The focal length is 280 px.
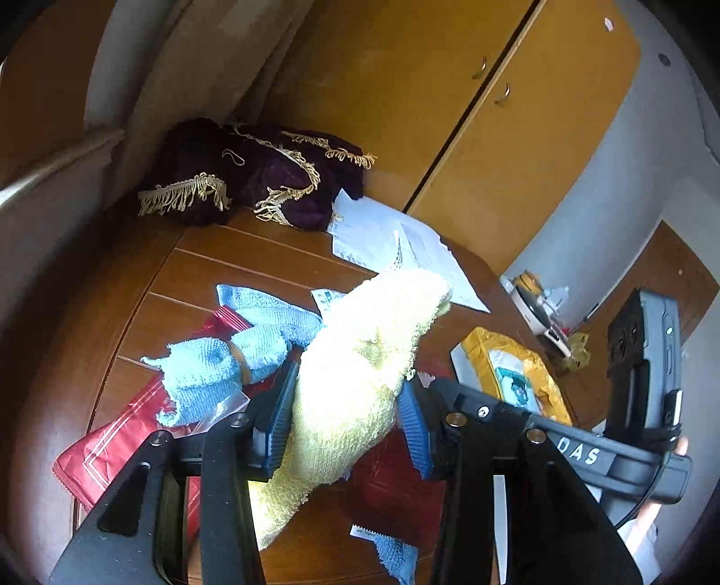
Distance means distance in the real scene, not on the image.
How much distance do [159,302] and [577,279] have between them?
8.161 ft

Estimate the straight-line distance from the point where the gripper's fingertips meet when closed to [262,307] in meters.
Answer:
0.105

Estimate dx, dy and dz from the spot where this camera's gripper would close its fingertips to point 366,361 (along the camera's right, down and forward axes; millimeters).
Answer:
(8, -10, -29)

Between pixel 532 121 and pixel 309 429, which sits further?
pixel 532 121

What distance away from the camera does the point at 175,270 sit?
0.213 meters

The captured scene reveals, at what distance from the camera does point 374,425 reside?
100mm

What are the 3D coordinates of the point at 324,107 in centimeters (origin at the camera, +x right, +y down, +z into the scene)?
(-4.4, -37.5, 46.2)

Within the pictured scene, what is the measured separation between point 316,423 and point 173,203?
0.895 feet

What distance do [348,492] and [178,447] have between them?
3.99 inches

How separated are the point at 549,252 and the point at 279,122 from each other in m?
1.790

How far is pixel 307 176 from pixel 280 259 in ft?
0.423

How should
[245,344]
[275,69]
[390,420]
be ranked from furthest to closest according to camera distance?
[275,69]
[245,344]
[390,420]

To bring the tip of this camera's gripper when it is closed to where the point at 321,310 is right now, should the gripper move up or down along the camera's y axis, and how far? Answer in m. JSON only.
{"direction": "up", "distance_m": 0.022}

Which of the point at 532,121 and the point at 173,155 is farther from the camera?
the point at 532,121

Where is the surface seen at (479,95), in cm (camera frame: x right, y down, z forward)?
(29.5, -44.5, 44.5)

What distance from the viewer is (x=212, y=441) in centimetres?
6.2

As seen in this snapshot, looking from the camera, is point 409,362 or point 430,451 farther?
point 409,362

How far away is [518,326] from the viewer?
1.645ft

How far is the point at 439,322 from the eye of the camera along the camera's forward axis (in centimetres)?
35.4

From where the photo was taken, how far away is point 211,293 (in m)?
0.216

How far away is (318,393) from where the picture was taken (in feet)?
0.317

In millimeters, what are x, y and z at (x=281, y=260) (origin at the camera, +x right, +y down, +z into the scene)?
(-70, -38, 294)

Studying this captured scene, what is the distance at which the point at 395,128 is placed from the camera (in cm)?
50.4

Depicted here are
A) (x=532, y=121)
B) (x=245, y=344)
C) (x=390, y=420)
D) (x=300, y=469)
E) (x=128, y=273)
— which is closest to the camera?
(x=300, y=469)

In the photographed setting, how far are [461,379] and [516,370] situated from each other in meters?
0.116

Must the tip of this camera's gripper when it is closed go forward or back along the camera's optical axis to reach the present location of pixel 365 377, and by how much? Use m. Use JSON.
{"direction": "back", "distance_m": 0.031}

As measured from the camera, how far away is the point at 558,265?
1.546 meters
